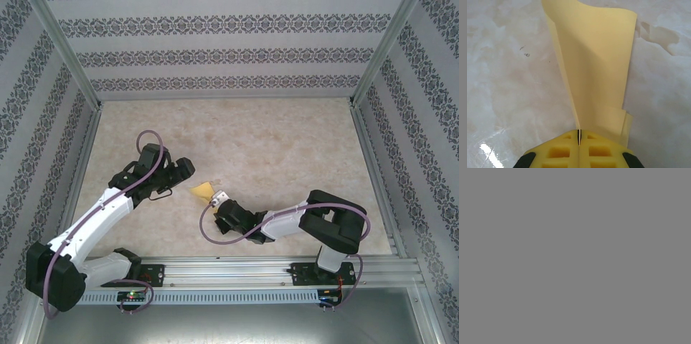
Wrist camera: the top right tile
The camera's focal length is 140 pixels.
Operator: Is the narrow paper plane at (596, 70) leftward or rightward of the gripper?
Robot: Right
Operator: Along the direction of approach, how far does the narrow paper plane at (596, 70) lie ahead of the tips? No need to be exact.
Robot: Approximately 0.04 m
